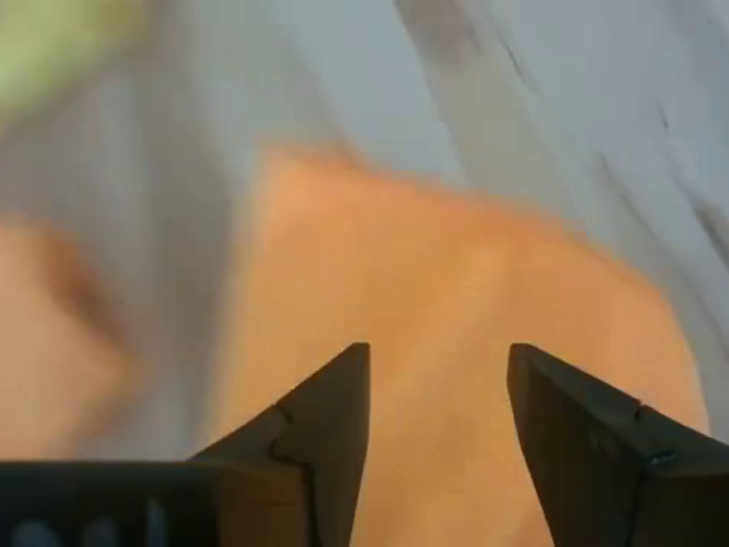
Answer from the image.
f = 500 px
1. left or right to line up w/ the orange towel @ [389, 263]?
left
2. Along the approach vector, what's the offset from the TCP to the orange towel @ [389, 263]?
2.6 inches
